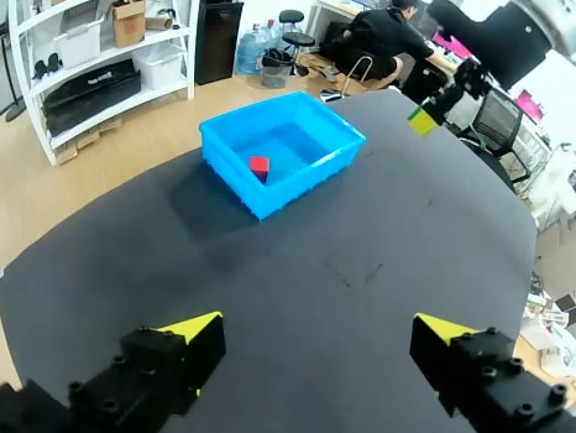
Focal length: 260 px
Going straight from the surface at (499, 238) to the box seen at (242, 187) covers 58 cm.
A straight line from the surface at (116, 249) to the surface at (345, 53) would be 193 cm long.
The distance from the camera to the surface at (404, 408) is 24 cm.
